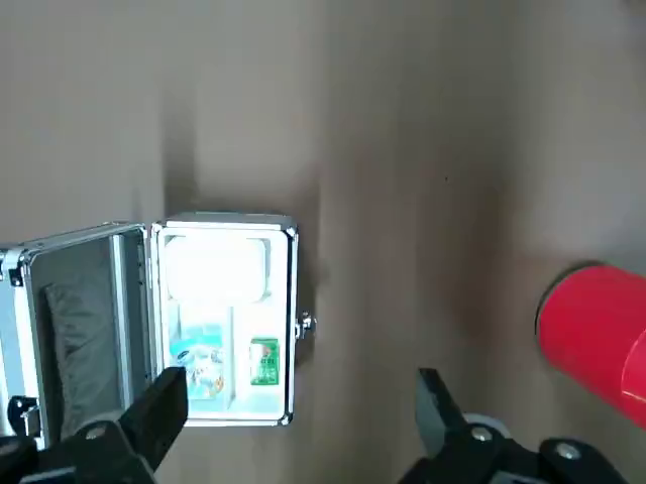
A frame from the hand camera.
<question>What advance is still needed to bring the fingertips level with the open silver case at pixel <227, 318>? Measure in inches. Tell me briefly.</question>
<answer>Approximately 12.6 inches.</answer>
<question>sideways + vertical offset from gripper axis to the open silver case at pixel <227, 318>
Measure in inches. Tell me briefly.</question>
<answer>Move 4.6 inches to the left and 3.1 inches down.</answer>
